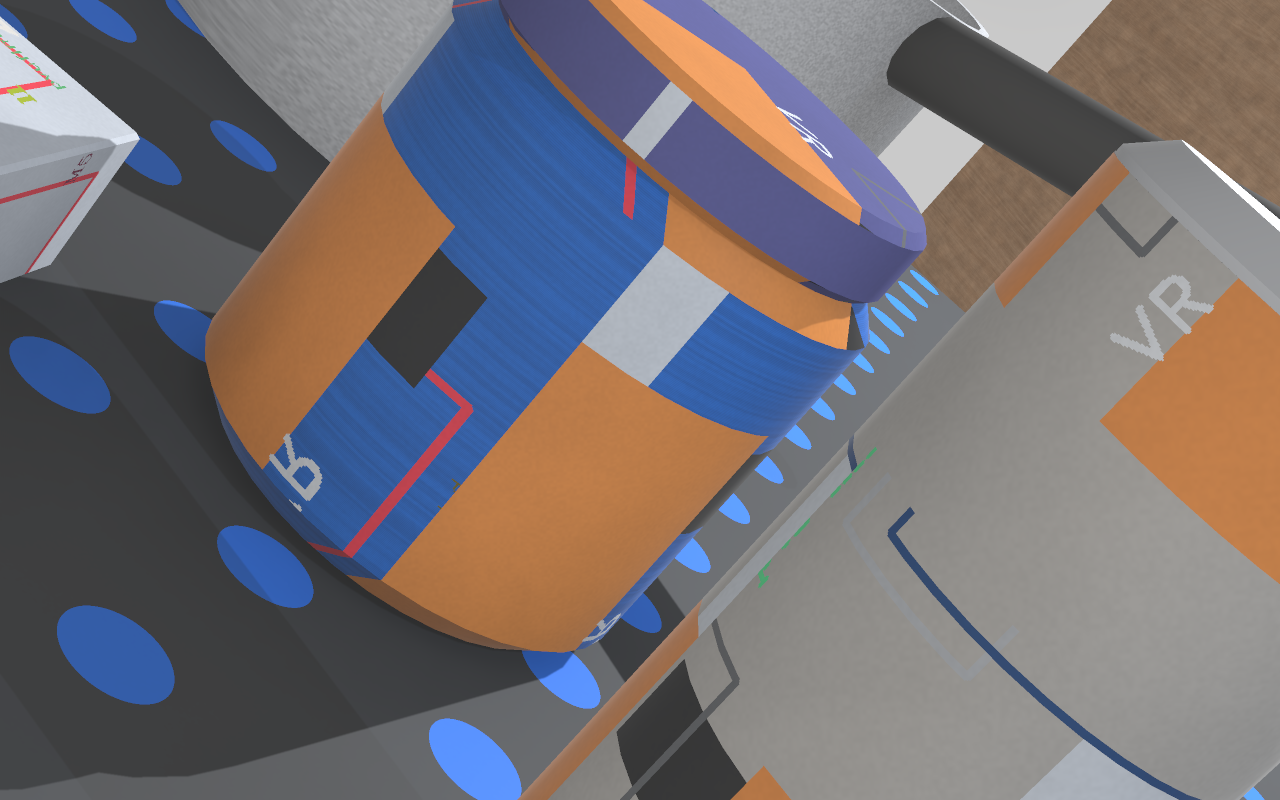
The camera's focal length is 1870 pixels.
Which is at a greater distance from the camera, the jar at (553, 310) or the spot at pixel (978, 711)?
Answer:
jar at (553, 310)
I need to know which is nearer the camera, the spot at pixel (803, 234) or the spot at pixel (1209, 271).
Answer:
spot at pixel (1209, 271)
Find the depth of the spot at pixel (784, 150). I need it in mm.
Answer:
270
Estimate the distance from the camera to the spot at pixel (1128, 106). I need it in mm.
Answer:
5273
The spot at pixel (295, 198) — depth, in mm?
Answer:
406
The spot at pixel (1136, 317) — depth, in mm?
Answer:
165
